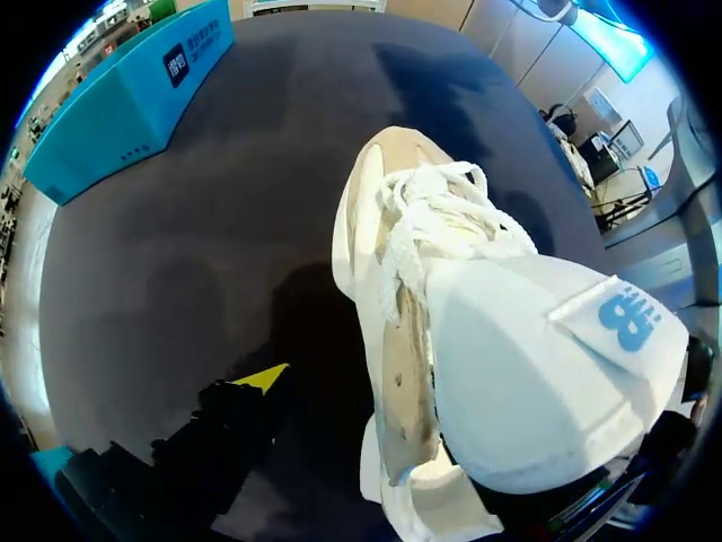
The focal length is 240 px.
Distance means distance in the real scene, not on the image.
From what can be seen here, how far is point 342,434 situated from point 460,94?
44.3cm

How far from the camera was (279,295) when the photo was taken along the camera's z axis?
0.162m

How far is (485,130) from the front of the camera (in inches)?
9.57

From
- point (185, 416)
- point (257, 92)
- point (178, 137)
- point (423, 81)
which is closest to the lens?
point (185, 416)

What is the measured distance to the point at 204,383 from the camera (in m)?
0.138

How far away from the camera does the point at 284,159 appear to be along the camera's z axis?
7.48 inches

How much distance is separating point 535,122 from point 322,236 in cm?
46.6

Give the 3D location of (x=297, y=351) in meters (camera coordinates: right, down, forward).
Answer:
(-0.042, 0.052, 0.155)

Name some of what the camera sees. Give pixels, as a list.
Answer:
- shoe (451, 340)

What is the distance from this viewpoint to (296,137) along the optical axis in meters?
0.198

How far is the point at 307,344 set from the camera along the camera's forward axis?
157 mm

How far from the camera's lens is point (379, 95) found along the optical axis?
23.1cm

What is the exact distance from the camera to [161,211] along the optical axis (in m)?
0.163

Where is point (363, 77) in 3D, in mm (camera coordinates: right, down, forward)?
(7, -270, 240)

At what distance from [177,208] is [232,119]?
0.121 meters

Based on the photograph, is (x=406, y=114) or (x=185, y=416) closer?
(x=185, y=416)

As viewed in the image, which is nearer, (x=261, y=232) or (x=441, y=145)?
(x=261, y=232)

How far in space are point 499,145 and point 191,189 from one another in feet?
1.183
